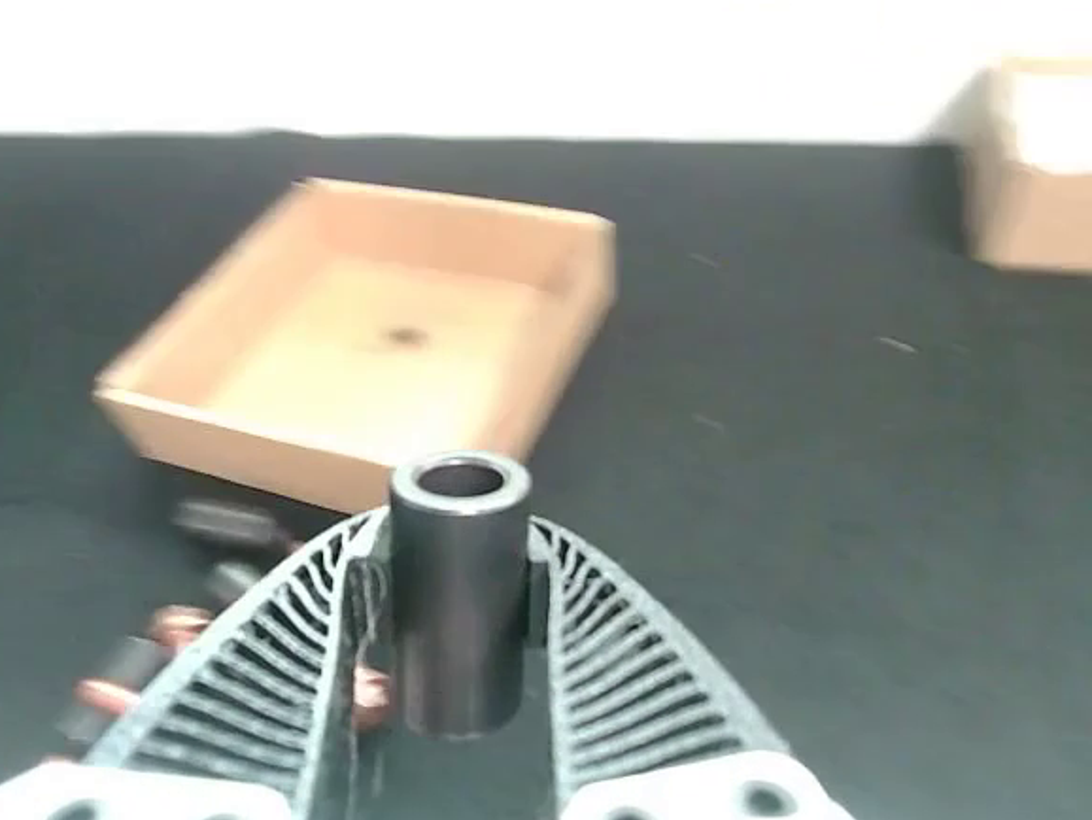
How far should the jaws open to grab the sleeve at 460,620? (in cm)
Somewhere near 1.9 cm.

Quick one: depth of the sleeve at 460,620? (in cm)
11.9 cm or so.

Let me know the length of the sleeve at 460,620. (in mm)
Around 42 mm long.

